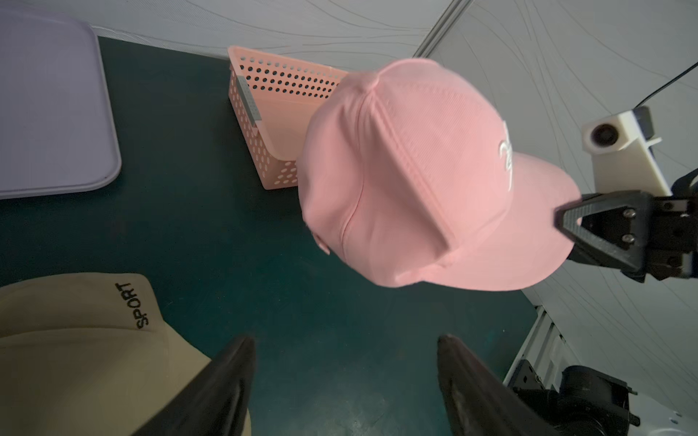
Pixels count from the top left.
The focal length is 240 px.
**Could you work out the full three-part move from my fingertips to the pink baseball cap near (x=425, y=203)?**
4.6 centimetres right, 2.8 centimetres up, 6.4 centimetres forward.

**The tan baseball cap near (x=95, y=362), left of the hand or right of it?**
Left.

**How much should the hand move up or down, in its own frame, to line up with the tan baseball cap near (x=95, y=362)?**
8.1 centimetres down.

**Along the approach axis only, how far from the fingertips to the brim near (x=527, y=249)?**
9.9 centimetres.

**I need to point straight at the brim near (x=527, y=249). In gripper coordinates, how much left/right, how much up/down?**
14.6 centimetres right, 2.6 centimetres down.

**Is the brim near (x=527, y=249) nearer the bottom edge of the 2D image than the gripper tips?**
No.

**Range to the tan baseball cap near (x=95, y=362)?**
17.4 centimetres.

